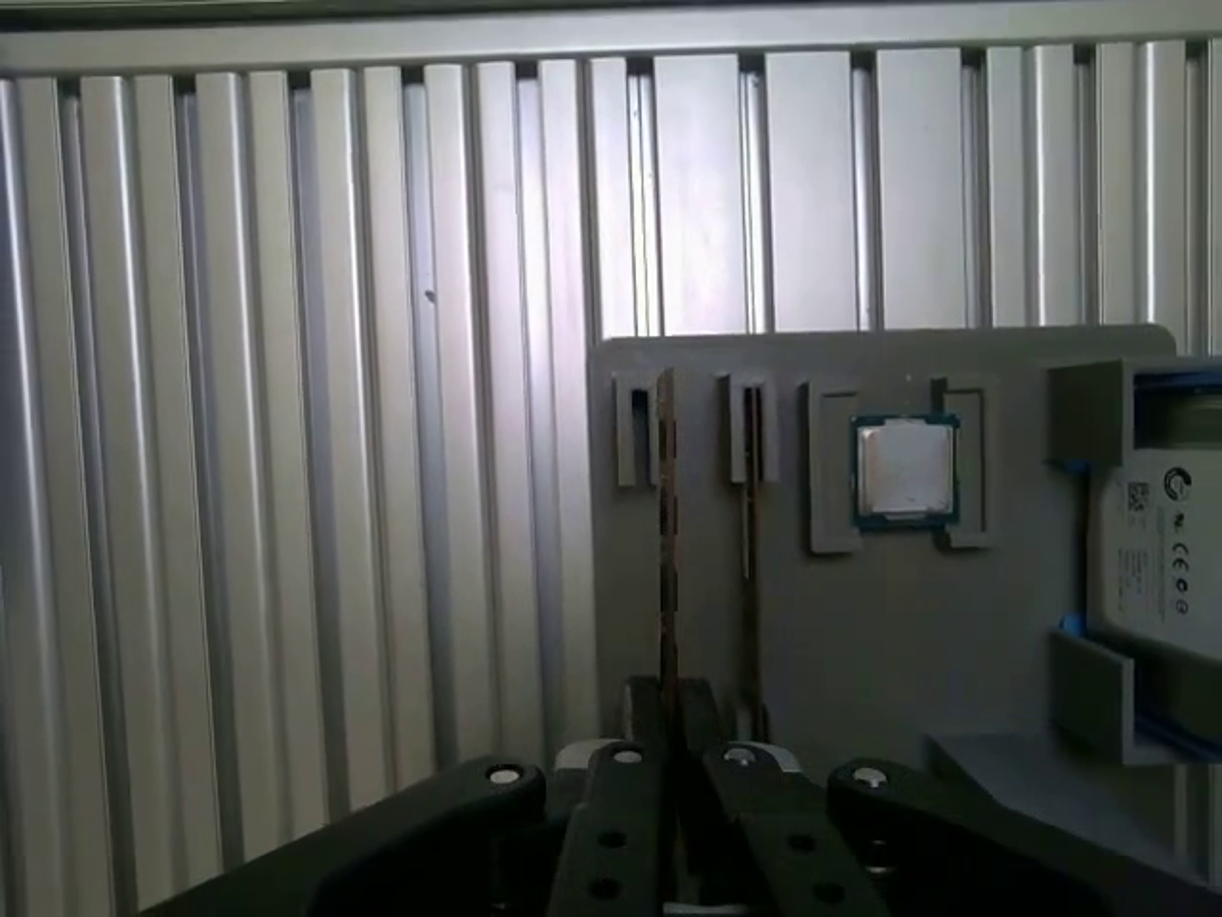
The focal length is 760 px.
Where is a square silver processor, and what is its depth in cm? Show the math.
Pixel: (905, 453)
Edge pixels: (906, 419), (906, 518)
Size in the image = 518 - 419 = 99 px
Physical size ≈ 3.3 cm
Distance = focal length · physical size / size in the image = 760 · 3.3 / 99 = 25.3 cm
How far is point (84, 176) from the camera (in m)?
0.26
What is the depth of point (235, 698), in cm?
26.9
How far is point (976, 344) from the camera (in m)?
0.26
